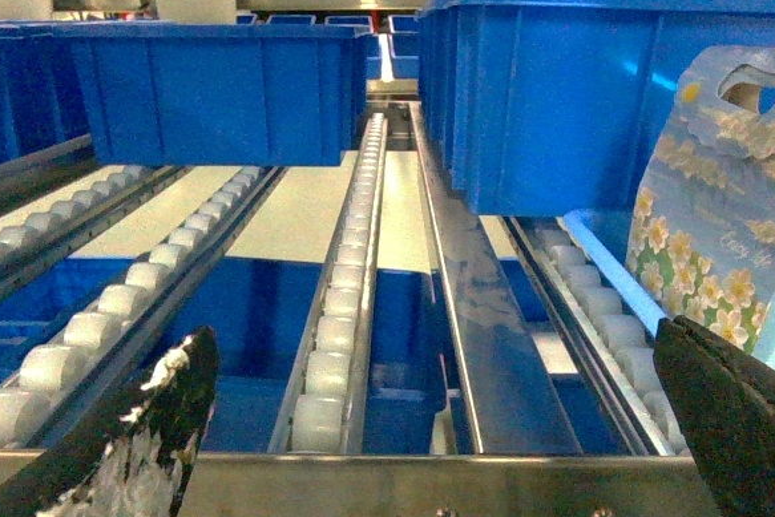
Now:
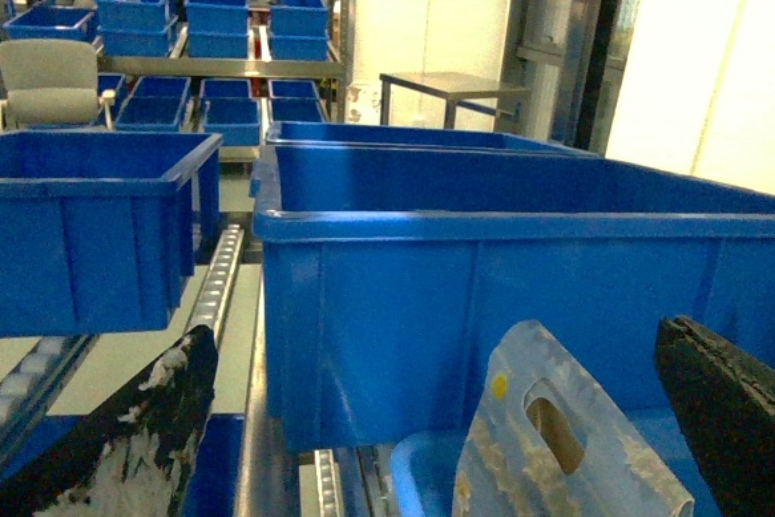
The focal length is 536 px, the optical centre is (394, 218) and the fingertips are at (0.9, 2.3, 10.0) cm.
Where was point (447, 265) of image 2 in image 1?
[628, 41]
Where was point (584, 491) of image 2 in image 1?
out of view
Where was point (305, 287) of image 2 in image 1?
[499, 55]
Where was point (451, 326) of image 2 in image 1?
[625, 106]
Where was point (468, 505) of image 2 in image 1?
[650, 210]
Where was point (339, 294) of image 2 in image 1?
[529, 63]
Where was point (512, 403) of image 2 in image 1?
[705, 97]
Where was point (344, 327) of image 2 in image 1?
[530, 98]
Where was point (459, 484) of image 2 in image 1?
[640, 199]
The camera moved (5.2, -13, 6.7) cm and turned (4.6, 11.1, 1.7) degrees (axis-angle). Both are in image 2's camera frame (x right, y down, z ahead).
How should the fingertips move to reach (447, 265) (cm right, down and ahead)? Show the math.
In image 1: (628, 41)
Lens distortion: small
With the camera's turn undone = (628, 41) rotated by (-4.6, -11.1, -1.7) degrees = (505, 92)
Parallax in y = 92 − 265 = -173 px
Pixels from centre = 92 − 218 = -126 px
Depth = (focal length × move down − pixels from centre × move ahead) / parallax = (536 × (-13) − (-126) × 6.7) / (-173) = (-6968 − (-844.2)) / (-173) = -6123.8 / (-173) = 35.4 cm
Right of the camera = (x − centre x) × depth / focal length = (447 − 394) × 35.4 / 536 = 3.5 cm
Down from the camera = (y − centre y) × depth / focal length = (265 − 218) × 35.4 / 536 = 3.1 cm
From the fingertips = (right, down, depth) − fingertips = (3.5, 3.1, 35.4) − (0.9, 2.3, 10.0) = (2.6, 0.8, 25.4) cm
Is that point where the fingertips would close? no
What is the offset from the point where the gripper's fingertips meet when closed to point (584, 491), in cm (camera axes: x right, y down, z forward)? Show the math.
In image 1: out of view, so can't triangulate
Depth by eye ≈ 19.0 cm
Right of the camera = (x − centre x) × depth / focal length = (584 − 394) × 19.0 / 536 = 6.7 cm
Down from the camera = (y − centre y) × depth / focal length = (491 − 218) × 19.0 / 536 = 9.7 cm
From the fingertips = (right, down, depth) − fingertips = (6.7, 9.7, 19.0) − (0.9, 2.3, 10.0) = (5.8, 7.4, 9.0) cm
Is that point where the fingertips would close? no
